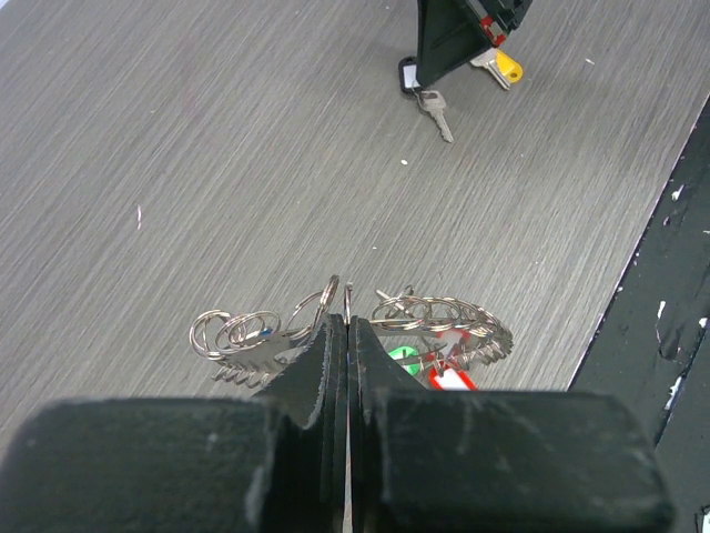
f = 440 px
Input: Estimate depth: the spot at pixel 454,47. Use cm. Roughly is fine. Answer in JSON.
Output: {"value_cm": 33}
Input: Estimate depth: the spot at pixel 579,76. Use cm. Roughly is fine. Answer in JSON.
Output: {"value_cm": 37}
Input: Estimate depth: the spot at pixel 586,151. Use cm. Roughly is fine. Answer in JSON.
Output: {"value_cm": 35}
Input: Estimate depth: the spot at pixel 571,262. Use cm. Roughly is fine. Answer in JSON.
Output: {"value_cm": 32}
Input: Estimate depth: the spot at pixel 683,219. Use cm. Roughly is fine. Answer in JSON.
Output: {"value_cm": 32}
Input: Estimate depth: the spot at pixel 647,199. Use cm. Roughly is fine. Answer in JSON.
Output: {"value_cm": 33}
